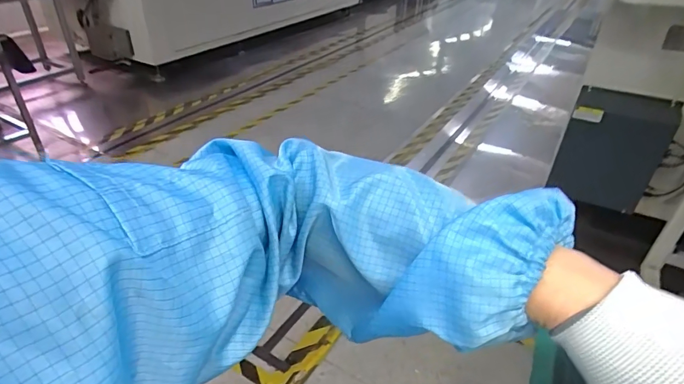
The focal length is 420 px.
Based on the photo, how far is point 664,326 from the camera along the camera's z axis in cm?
23.4

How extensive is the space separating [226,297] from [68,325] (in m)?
0.09

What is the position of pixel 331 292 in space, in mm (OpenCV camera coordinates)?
(-10, 88, 366)

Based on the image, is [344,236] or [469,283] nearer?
[469,283]

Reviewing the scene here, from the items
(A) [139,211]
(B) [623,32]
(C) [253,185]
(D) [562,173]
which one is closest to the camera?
(A) [139,211]

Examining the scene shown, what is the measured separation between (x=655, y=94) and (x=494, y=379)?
1.22 meters

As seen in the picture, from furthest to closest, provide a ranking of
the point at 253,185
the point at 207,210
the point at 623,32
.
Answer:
1. the point at 623,32
2. the point at 253,185
3. the point at 207,210

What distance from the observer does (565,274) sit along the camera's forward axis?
0.26m

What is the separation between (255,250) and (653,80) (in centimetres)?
189.1

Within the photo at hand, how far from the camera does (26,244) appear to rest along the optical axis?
15.1 cm

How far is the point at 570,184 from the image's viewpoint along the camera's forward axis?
5.741 feet

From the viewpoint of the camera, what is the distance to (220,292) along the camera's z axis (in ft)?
0.74

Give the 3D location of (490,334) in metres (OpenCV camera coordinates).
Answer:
(0.088, 0.084, 0.252)

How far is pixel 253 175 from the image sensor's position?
278 millimetres

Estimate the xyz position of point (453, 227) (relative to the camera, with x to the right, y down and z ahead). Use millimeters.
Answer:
(69, 23, 268)

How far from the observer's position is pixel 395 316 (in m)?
0.28

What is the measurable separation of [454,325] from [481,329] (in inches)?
0.63

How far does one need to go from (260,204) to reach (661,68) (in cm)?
185.2

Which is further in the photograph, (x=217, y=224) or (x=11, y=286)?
(x=217, y=224)

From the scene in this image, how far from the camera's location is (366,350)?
1.24 meters

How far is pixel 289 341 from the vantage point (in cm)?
124.3

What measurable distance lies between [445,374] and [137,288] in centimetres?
119.5

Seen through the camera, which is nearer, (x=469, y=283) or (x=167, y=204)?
(x=167, y=204)
